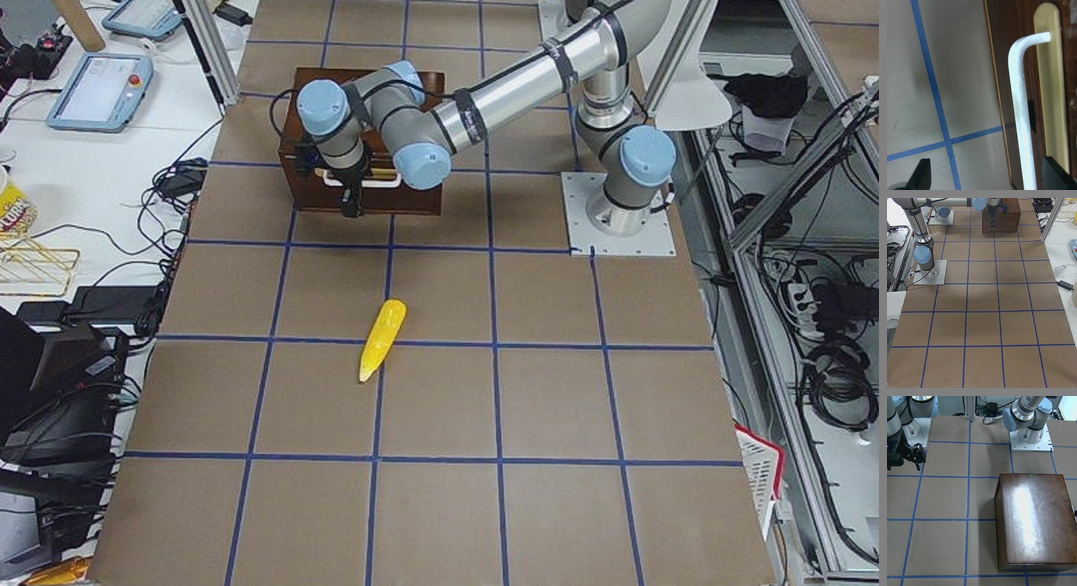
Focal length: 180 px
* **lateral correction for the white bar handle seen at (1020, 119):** right
